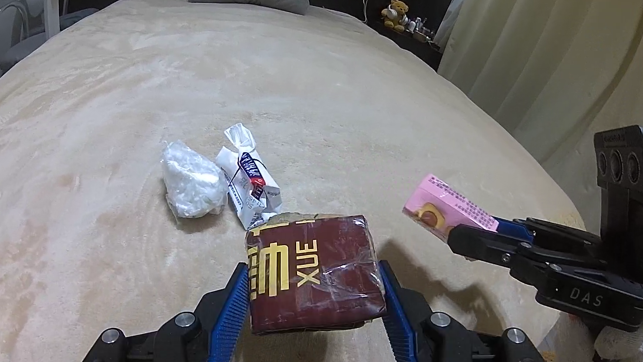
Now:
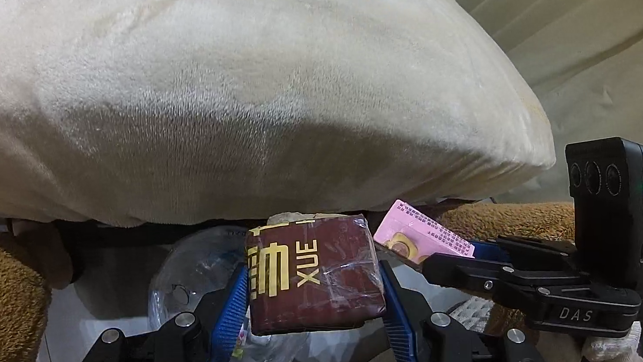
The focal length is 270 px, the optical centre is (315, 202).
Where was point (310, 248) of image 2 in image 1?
moved
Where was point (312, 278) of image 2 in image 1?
moved
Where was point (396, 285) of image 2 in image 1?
on the gripper
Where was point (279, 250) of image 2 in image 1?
moved
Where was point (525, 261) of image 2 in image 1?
moved
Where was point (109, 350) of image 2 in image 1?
on the gripper
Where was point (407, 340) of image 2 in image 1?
on the gripper
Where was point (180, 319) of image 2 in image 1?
on the gripper
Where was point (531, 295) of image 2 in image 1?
on the gripper
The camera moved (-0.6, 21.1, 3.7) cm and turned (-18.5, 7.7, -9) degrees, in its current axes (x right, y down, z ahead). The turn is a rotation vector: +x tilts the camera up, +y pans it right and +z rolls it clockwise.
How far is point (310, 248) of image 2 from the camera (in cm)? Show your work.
In image 1: it moved, so can't triangulate
Estimated depth ≈ 11.0 cm
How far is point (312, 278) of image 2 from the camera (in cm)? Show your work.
In image 1: it moved, so can't triangulate
Estimated depth ≈ 10.0 cm
